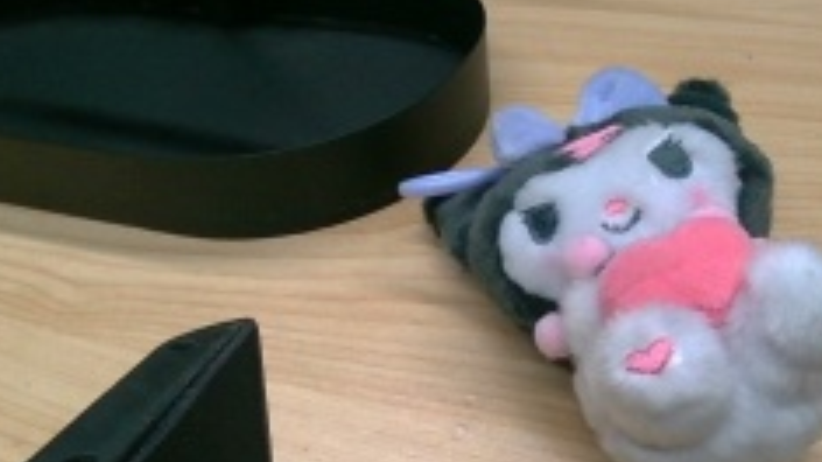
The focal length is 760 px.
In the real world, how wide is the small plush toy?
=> 2.6 in
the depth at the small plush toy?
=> 5.3 in
